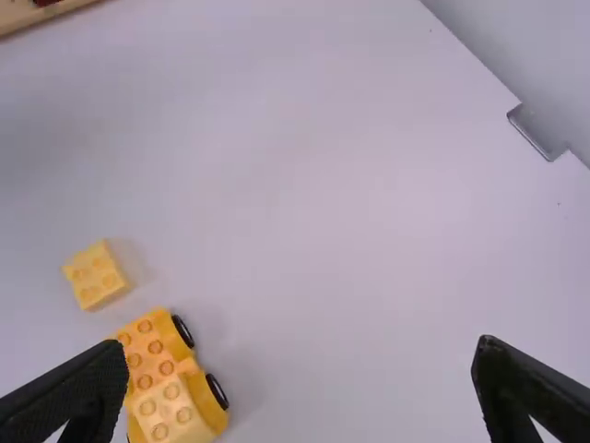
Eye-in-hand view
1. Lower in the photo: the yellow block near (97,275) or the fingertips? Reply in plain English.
The fingertips are lower in the photo.
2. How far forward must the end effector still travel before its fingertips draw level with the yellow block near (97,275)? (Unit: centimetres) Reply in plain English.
Looking down the gripper's axis, the fingertips are behind the yellow block near (97,275) by 14.6 centimetres.
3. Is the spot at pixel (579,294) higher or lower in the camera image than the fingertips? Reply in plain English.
In the camera image, the spot at pixel (579,294) appears higher than the fingertips.
